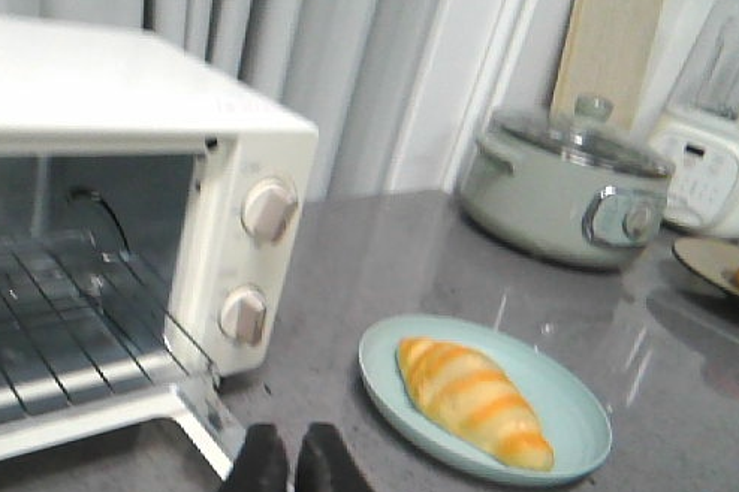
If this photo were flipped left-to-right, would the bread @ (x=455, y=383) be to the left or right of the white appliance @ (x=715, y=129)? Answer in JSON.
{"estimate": "right"}
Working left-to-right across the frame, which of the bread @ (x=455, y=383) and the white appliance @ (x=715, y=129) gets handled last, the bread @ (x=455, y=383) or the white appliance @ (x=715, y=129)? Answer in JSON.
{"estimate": "the white appliance"}
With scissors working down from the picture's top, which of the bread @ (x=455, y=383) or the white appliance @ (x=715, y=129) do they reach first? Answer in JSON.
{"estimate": "the white appliance"}
